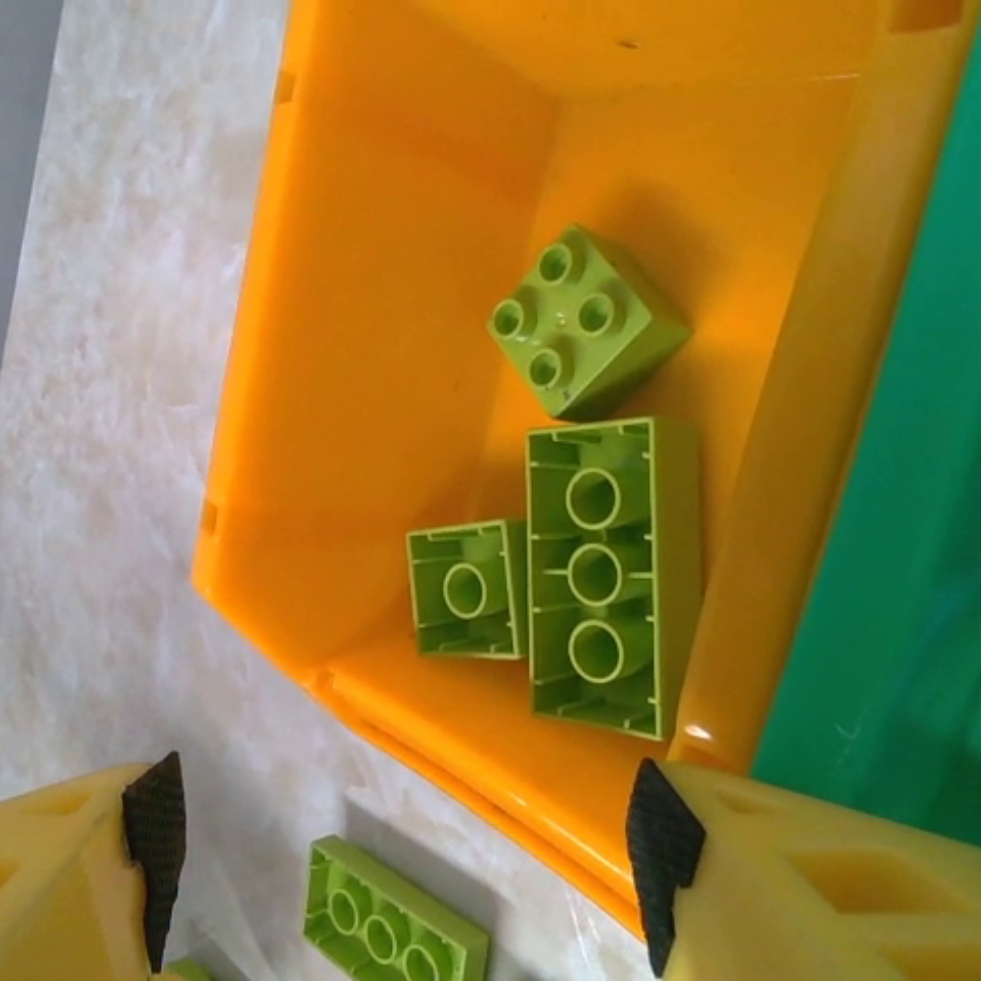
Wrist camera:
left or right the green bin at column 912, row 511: Right.
